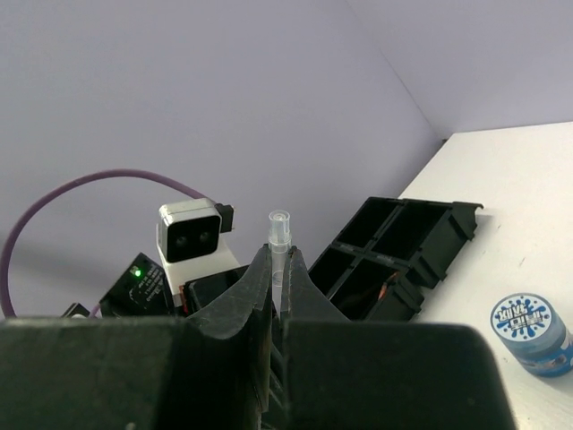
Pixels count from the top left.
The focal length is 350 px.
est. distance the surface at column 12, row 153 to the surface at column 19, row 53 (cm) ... 17
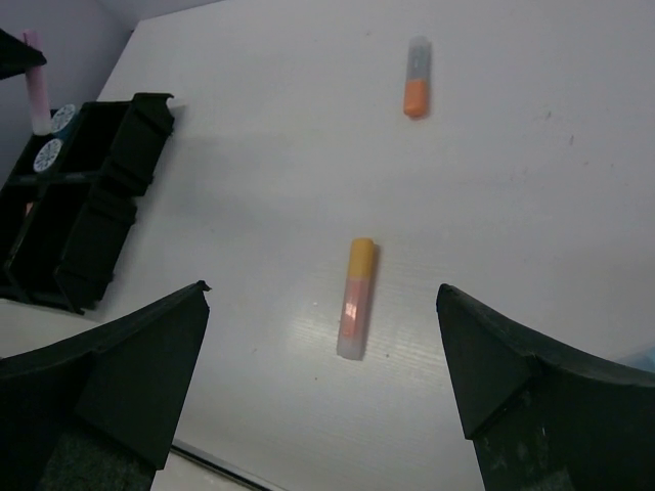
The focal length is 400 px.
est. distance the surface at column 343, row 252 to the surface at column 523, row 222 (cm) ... 18
